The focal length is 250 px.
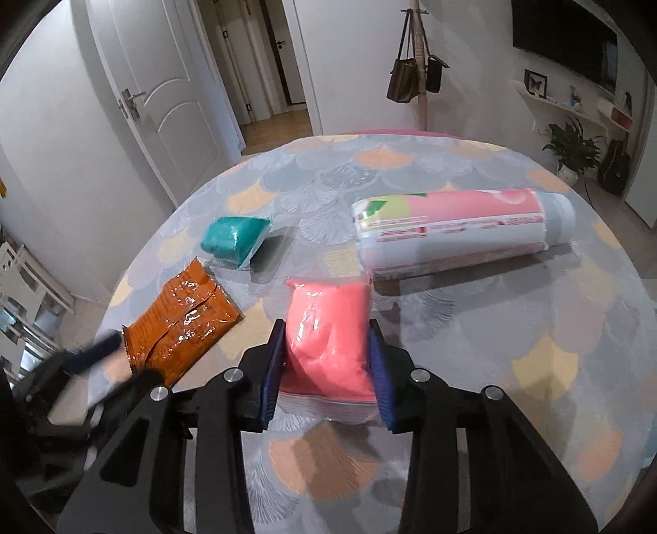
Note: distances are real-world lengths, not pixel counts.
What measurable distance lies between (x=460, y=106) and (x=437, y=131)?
25.2cm

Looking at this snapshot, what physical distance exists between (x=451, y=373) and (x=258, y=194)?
0.758 feet

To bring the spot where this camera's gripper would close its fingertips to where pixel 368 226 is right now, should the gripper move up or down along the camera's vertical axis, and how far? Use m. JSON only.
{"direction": "up", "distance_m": 0.058}

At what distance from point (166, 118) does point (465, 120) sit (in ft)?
6.00

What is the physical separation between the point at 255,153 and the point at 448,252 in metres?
2.24

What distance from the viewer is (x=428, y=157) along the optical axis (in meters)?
0.23

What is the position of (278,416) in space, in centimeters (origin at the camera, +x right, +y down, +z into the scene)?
(-2.8, 8.5, 12.4)

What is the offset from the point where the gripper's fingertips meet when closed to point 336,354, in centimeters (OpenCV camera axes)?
(0.2, -0.1, -2.8)

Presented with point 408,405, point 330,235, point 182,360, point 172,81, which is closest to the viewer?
point 408,405

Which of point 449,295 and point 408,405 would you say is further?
point 449,295

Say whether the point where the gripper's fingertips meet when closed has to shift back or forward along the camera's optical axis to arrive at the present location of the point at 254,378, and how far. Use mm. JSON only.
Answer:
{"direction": "back", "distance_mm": 51}

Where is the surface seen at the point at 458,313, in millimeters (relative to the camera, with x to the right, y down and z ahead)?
(79, 28, 138)

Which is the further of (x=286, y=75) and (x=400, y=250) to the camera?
(x=286, y=75)

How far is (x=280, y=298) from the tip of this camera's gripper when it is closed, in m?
0.06

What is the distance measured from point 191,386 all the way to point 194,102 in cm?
181.1

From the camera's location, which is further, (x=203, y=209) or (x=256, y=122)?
(x=256, y=122)

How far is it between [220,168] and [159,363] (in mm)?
1862

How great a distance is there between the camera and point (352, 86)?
1.25m

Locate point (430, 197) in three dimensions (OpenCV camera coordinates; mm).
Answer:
(58, -40, 132)

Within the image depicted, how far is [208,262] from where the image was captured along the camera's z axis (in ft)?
0.67

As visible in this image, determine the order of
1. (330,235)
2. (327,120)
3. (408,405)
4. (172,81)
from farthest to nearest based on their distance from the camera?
(327,120)
(172,81)
(330,235)
(408,405)

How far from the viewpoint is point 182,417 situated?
62 mm

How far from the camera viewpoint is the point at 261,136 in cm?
225.0

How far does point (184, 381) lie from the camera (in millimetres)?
145

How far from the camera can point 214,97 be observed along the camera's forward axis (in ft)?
4.92

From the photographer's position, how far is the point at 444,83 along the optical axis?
111.3 cm

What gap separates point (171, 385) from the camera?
144 mm
